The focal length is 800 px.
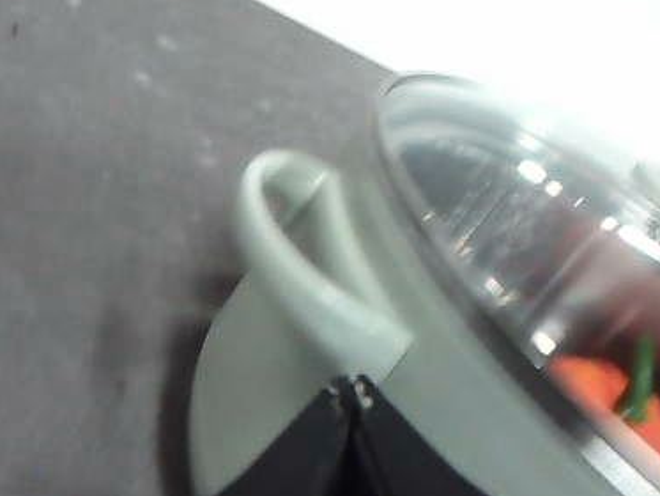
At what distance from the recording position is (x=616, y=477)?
6.61 inches

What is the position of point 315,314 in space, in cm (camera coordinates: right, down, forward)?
(-0.3, 1.6, 19.7)

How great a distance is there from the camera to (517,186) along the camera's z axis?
0.34m

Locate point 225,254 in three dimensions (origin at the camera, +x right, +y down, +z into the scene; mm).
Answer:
(-52, 3, 402)

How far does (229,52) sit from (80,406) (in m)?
0.39

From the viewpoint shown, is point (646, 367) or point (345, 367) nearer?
point (345, 367)

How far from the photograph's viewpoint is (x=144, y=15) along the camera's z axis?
0.58m

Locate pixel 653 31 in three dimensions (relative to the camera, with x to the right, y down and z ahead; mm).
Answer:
(342, -229, 843)

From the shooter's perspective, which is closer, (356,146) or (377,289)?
(377,289)

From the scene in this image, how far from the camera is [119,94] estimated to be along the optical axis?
0.47 meters

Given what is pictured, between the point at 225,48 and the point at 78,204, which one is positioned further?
the point at 225,48

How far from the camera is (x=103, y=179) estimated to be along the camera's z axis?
0.40 metres

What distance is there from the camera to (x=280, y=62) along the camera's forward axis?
2.169ft

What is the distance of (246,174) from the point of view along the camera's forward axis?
21.6 centimetres

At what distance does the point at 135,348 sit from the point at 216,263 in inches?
3.28

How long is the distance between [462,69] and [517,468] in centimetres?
70.6

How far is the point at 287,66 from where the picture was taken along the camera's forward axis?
66.1 cm

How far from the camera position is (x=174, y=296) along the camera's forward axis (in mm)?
355

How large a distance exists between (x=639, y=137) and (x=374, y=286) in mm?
817

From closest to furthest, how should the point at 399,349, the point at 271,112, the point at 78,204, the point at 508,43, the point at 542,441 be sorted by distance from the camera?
1. the point at 542,441
2. the point at 399,349
3. the point at 78,204
4. the point at 271,112
5. the point at 508,43

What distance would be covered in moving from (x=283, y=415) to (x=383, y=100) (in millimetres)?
108

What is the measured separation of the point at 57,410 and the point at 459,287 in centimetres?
15.6

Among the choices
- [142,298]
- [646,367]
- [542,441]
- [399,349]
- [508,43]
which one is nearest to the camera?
[542,441]
